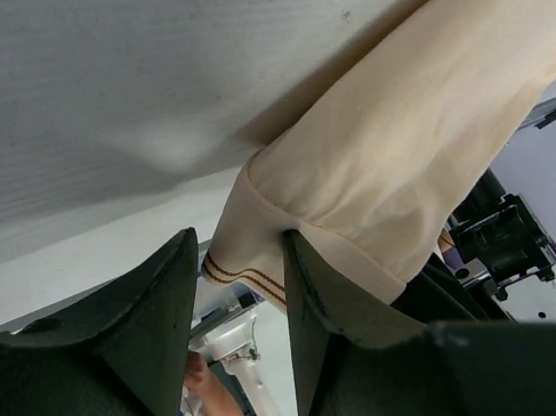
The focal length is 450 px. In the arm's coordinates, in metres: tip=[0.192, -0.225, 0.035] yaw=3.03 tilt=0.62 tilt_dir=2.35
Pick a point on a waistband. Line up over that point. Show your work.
Waistband: at (238, 272)
Where the gripper would land: (241, 236)
Error right in the picture ~ -0.006 m
Error up in the picture ~ -0.006 m
Picture right, in the arm's axes = (cos(yaw), sin(yaw)) = (cos(3.03), sin(3.03)) = (-0.994, 0.111)
Picture up, in the arm's axes = (-sin(yaw), cos(yaw)) = (-0.111, -0.994)
Move = error right * picture right + error up * picture up = -0.006 * (-0.994, 0.111) + (-0.006) * (-0.111, -0.994) = (0.007, 0.005) m
New position = tip + move = (0.192, -0.225) + (0.007, 0.005) = (0.199, -0.220) m
Length of the move = sqrt(0.007**2 + 0.005**2) = 0.009 m
Already lined up (within 0.02 m)? 0.009 < 0.02, so yes
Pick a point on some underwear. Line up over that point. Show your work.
Underwear: at (430, 124)
Where the gripper would land: (241, 236)
Error right in the picture ~ 0.066 m
Error up in the picture ~ 0.023 m
Picture right, in the arm's axes = (cos(yaw), sin(yaw)) = (cos(3.03), sin(3.03)) = (-0.994, 0.111)
Picture up, in the arm's axes = (-sin(yaw), cos(yaw)) = (-0.111, -0.994)
Move = error right * picture right + error up * picture up = 0.066 * (-0.994, 0.111) + 0.023 * (-0.111, -0.994) = (-0.068, -0.016) m
New position = tip + move = (0.192, -0.225) + (-0.068, -0.016) = (0.124, -0.241) m
Length of the move = sqrt((-0.068)**2 + (-0.016)**2) = 0.070 m
Already lined up (within 0.02 m)? 0.070 >= 0.02, so no
